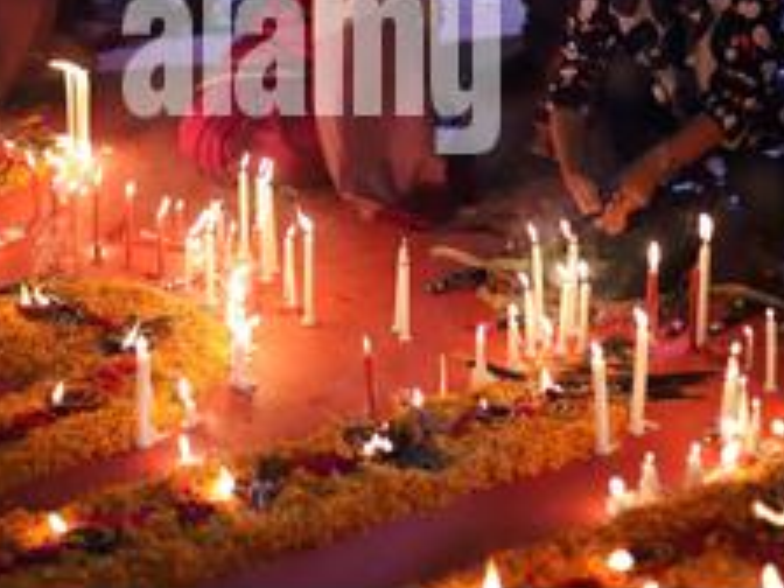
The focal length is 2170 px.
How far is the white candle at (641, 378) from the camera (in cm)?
422.7
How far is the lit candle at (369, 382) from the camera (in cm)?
438.1
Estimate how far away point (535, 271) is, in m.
4.574
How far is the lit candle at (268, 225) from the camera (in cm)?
508.6
